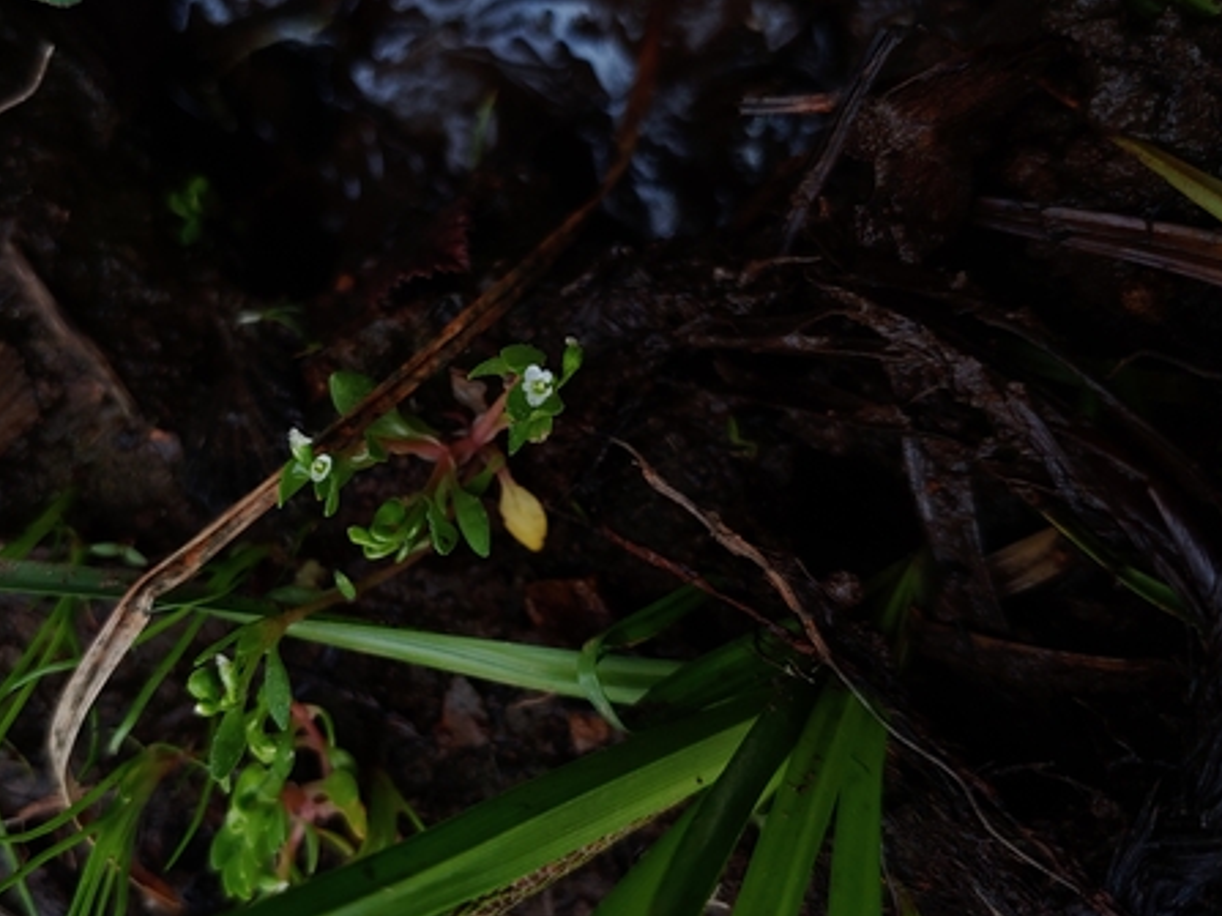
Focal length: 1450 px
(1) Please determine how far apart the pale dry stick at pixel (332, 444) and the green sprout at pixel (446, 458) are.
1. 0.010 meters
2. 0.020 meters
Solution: 2
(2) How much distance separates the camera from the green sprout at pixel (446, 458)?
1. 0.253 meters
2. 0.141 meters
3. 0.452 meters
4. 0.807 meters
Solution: 1
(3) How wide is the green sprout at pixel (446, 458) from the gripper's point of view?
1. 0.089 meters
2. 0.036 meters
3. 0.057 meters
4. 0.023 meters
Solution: 2
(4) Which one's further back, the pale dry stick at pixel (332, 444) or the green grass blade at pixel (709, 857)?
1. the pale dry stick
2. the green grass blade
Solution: 1
